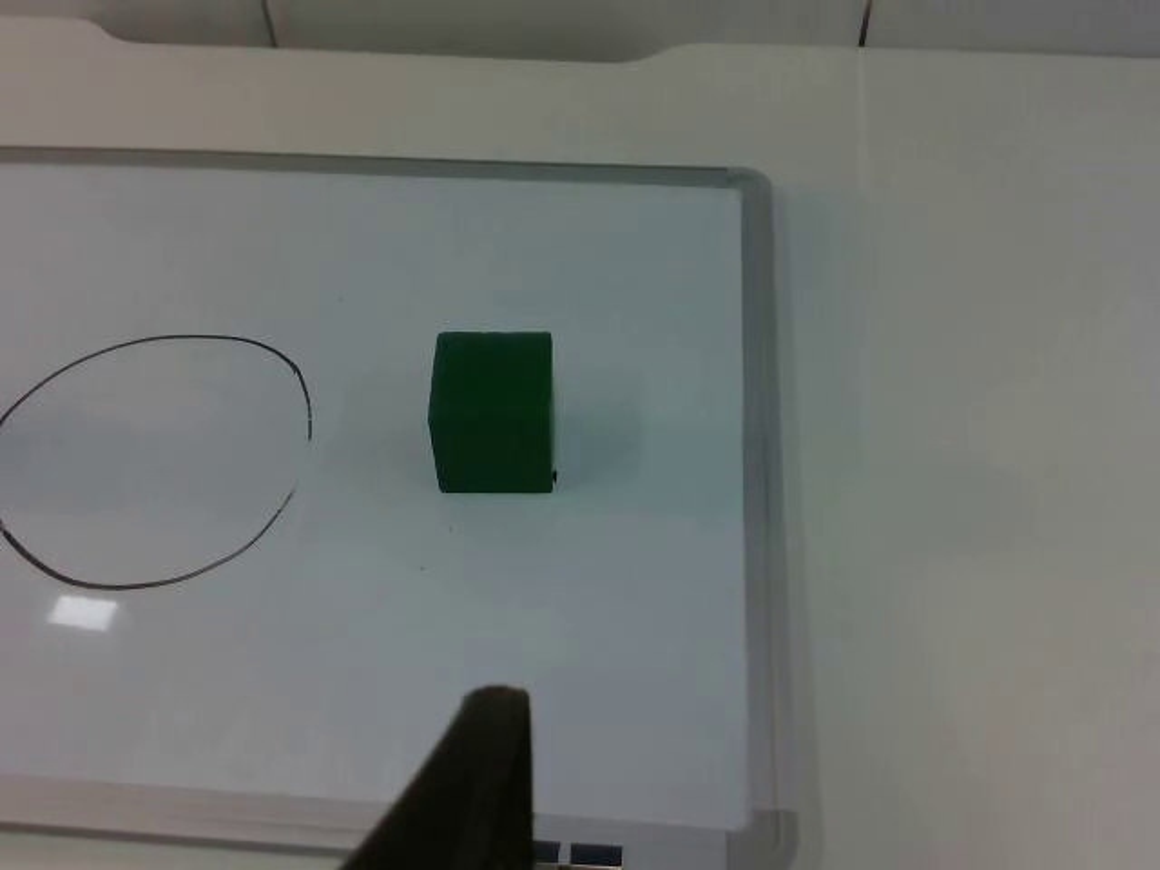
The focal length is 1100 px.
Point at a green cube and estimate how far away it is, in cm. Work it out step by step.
Position in the image: (492, 410)
Edge pixels: (492, 332), (492, 493)
Size in pixels = 493 − 332 = 161 px
Actual size ≈ 6.8 cm
Distance = focal length × actual size / size in pixels = 1100 × 6.8 / 161 = 46.5 cm
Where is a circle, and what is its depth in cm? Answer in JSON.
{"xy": [147, 463], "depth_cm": 48.7}
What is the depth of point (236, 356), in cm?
52.8
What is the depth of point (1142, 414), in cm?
49.2
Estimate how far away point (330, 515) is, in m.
0.466
